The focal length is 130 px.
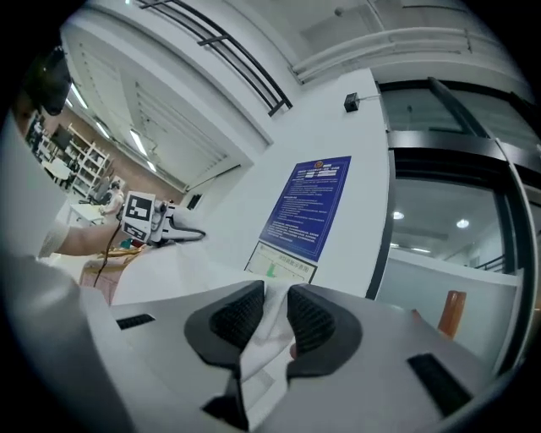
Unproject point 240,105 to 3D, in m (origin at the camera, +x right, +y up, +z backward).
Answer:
(-0.298, 1.002, -0.899)

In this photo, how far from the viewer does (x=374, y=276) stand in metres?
0.259

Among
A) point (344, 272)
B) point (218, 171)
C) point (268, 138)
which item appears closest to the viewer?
point (344, 272)

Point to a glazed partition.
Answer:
(448, 170)

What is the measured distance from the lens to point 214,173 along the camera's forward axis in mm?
2079

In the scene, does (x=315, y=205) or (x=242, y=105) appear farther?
(x=242, y=105)

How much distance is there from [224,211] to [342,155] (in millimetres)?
938

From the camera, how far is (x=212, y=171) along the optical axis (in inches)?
88.18

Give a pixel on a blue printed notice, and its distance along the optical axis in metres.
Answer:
(308,206), 0.483 metres

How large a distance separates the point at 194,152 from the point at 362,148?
8.481 feet

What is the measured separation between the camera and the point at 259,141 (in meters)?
1.180

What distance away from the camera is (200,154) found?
1998 millimetres

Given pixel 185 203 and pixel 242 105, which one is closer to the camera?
pixel 242 105

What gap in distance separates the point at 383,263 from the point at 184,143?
2.823 meters

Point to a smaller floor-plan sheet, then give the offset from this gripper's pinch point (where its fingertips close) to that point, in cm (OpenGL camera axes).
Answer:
[283, 263], offset (4.1, -10.7, -32.4)

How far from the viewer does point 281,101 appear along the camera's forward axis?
149.3 centimetres

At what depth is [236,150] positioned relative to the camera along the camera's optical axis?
1.110 m

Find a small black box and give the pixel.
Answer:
(350,103)

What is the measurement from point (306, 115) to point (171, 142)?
2.559 m

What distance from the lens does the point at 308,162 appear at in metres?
0.622

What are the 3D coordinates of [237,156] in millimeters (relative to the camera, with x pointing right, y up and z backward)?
(-376, 621, -1201)

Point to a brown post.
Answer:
(452, 312)
